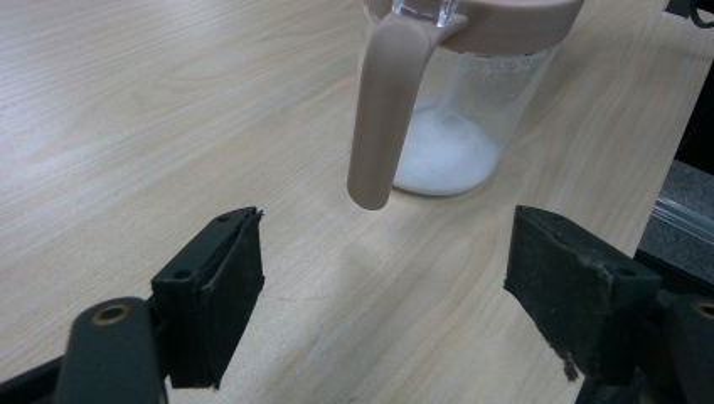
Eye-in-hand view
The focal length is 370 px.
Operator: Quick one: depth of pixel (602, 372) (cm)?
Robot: It's 6.9 cm away.
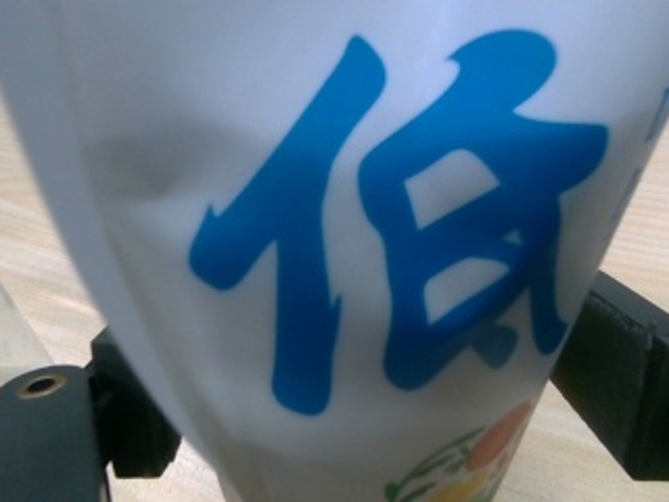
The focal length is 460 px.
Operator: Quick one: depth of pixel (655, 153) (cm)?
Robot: It's 30.2 cm away.
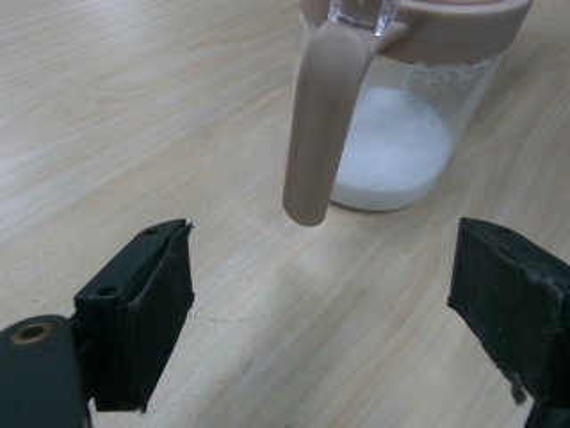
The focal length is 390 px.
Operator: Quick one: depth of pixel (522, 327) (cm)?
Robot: It's 7.1 cm away.
